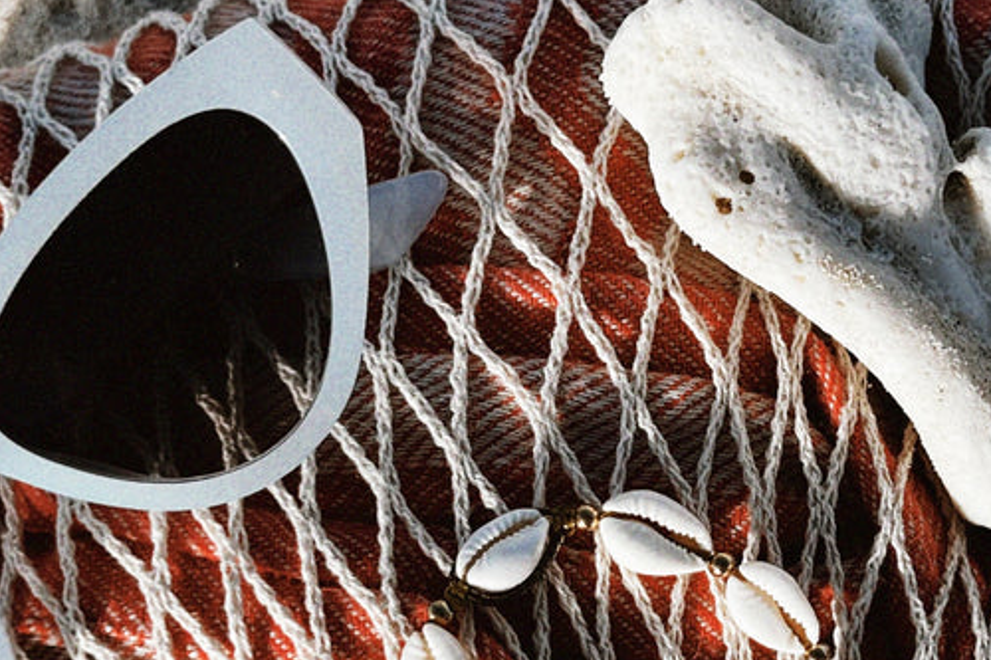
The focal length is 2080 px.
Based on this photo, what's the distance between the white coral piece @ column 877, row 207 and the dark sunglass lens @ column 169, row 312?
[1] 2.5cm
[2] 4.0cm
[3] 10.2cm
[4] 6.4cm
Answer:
[3] 10.2cm
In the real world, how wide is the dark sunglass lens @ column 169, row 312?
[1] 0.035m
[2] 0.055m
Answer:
[2] 0.055m
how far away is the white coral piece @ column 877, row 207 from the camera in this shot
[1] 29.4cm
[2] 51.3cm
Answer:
[1] 29.4cm
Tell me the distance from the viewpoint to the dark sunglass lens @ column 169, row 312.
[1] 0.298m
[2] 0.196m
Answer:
[1] 0.298m
